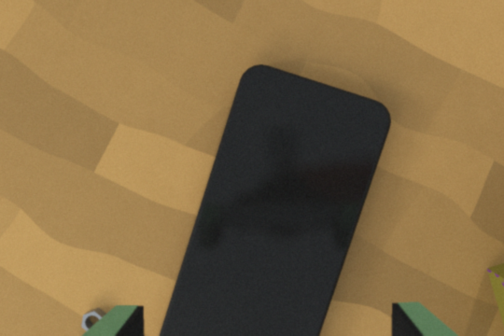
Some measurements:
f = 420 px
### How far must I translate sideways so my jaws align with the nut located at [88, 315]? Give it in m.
0.082 m to the left

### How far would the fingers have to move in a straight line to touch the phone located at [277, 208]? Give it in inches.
approximately 2.6 in

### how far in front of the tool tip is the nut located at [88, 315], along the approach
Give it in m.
approximately 0.067 m

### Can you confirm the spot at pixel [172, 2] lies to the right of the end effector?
no

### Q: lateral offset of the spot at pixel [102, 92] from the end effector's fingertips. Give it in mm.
76 mm to the left

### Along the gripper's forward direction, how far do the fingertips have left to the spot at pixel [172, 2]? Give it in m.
approximately 0.073 m

